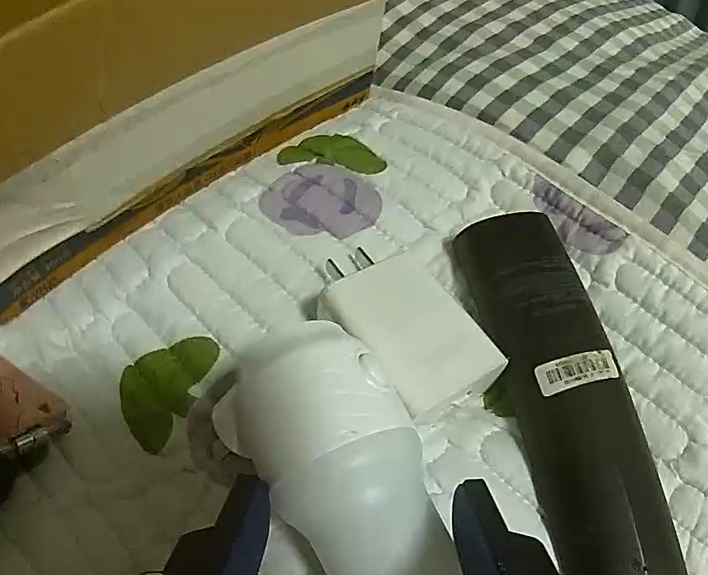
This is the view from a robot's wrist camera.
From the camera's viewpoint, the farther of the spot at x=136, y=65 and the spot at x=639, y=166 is the spot at x=639, y=166.
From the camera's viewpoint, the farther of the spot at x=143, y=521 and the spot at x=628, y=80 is the spot at x=628, y=80.
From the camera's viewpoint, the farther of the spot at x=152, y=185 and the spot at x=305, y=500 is the spot at x=152, y=185.
